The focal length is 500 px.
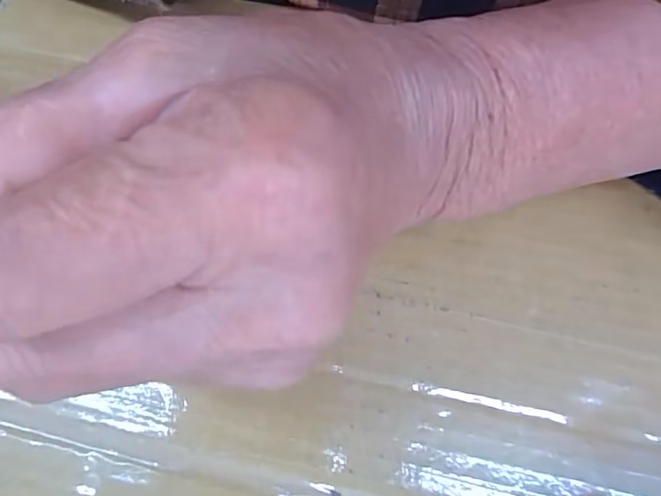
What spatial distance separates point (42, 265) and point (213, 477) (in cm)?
11.6

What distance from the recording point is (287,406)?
0.17m

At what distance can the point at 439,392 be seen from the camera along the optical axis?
0.17 m

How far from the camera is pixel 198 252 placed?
0.07m

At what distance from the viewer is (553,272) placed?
0.19 metres

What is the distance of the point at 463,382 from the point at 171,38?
13.7cm

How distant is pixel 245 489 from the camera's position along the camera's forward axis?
0.517ft

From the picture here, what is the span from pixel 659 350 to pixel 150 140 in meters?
0.18

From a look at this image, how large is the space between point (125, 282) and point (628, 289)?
17.7 cm

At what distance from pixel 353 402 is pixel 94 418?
8.5 cm

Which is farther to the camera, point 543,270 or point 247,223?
point 543,270

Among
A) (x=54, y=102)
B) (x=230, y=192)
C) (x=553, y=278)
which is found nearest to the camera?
(x=230, y=192)

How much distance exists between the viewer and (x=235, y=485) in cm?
15.8

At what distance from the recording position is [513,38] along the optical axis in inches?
5.13

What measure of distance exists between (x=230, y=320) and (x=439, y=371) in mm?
112

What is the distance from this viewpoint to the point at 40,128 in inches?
3.68

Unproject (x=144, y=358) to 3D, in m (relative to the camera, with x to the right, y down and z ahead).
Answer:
(-0.031, 0.019, 0.081)

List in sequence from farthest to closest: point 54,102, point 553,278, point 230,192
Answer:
1. point 553,278
2. point 54,102
3. point 230,192

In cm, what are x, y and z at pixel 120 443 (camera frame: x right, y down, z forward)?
(-6.9, 6.4, 15.7)

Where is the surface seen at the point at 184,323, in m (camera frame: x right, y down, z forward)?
(-0.024, 0.012, 0.079)

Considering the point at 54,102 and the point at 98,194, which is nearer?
the point at 98,194

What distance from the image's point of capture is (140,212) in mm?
67

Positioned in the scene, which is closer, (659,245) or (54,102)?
(54,102)
